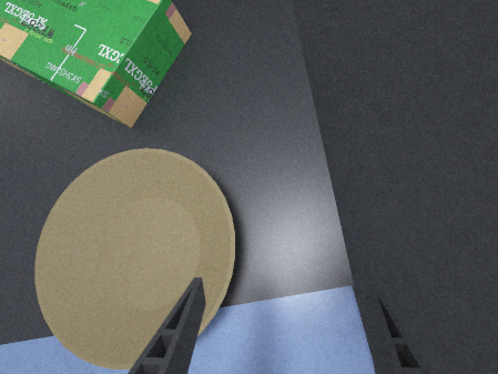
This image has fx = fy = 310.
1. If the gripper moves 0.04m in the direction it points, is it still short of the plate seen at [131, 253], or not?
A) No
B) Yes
B
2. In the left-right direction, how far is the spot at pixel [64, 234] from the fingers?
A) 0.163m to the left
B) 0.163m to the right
A
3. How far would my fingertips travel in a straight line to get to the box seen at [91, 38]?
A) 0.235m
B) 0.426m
A
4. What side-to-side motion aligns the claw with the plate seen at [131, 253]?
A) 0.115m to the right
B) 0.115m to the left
B
